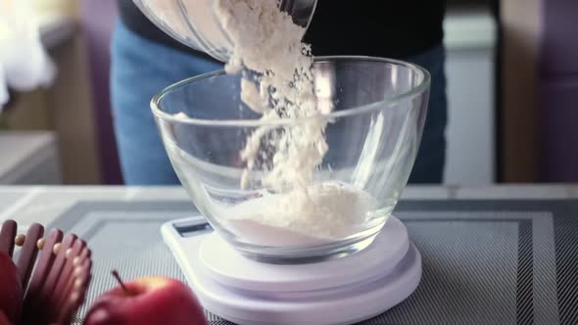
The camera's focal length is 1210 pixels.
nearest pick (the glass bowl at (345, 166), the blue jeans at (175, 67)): glass bowl
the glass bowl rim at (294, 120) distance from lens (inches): 36.6
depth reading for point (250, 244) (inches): 40.0
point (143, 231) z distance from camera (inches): 47.1
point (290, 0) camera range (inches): 42.5
